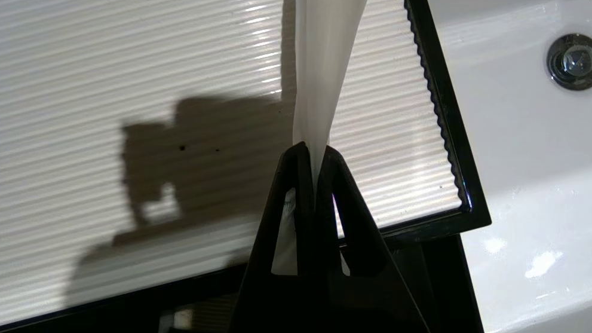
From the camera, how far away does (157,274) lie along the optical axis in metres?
0.158

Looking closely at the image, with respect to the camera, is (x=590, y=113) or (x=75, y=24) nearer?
(x=75, y=24)

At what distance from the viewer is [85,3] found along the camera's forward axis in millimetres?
174

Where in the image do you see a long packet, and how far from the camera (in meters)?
(325, 44), 0.144 meters

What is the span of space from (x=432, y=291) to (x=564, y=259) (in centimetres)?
22.2

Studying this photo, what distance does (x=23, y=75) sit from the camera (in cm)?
16.8

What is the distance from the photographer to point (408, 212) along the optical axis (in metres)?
0.166

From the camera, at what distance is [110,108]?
0.552 ft

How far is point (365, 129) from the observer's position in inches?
6.66

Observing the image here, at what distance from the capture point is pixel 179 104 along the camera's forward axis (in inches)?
6.64

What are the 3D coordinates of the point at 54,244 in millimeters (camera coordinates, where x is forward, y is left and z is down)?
(158, 102, 33)

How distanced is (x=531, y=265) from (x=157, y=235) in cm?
33.3

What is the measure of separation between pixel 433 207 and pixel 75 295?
15.3 cm

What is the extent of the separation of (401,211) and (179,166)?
9.7cm

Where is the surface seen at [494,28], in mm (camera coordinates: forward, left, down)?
(374, -186, -130)

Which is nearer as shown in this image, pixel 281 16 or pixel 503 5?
pixel 281 16

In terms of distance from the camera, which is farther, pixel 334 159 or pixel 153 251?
pixel 153 251

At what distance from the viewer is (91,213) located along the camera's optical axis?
6.35 inches
